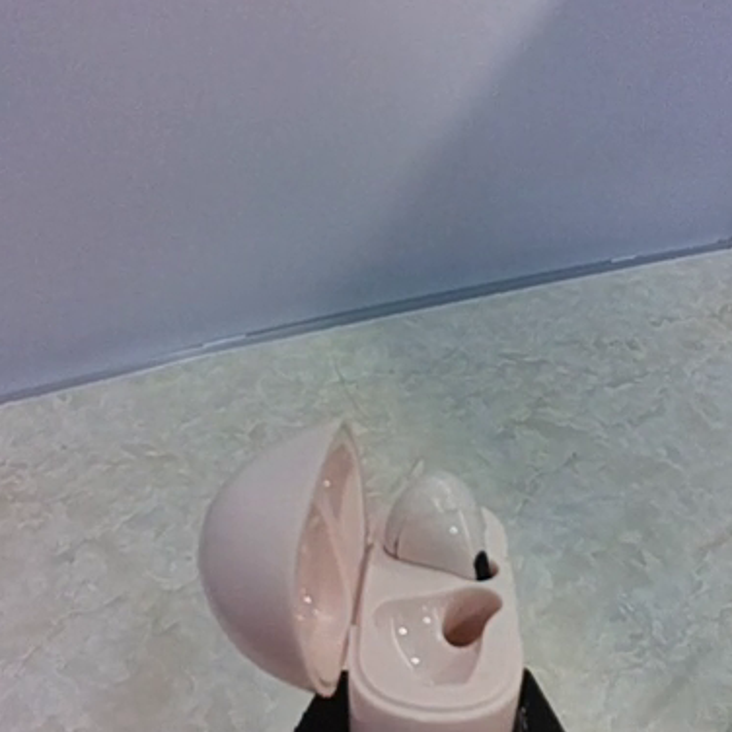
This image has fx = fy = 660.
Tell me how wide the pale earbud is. 13 millimetres
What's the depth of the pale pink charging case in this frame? Its depth is about 68 millimetres.
